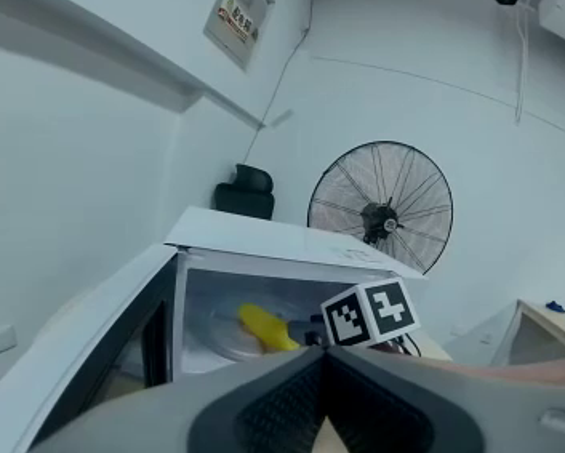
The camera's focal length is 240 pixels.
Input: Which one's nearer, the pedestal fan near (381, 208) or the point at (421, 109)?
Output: The pedestal fan near (381, 208)
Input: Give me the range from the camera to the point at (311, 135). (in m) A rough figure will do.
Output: 1.69 metres
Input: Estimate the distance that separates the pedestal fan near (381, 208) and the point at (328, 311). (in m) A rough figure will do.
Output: 0.95 metres
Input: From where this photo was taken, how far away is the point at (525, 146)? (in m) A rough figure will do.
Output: 1.17 metres
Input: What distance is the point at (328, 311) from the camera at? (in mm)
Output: 264 millimetres
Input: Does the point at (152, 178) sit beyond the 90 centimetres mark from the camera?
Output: Yes
